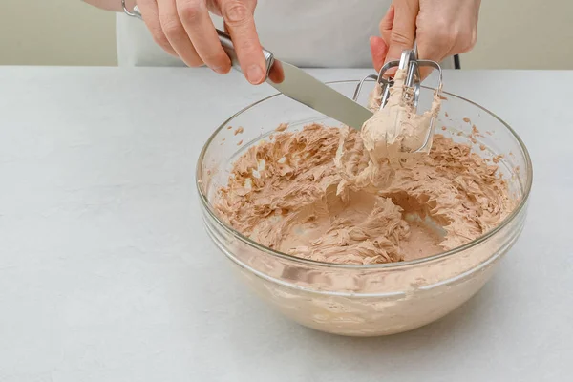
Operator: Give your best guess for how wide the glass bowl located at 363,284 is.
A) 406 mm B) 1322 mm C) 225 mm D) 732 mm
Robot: C)
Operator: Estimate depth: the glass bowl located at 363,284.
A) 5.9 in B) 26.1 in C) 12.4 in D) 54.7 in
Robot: B)
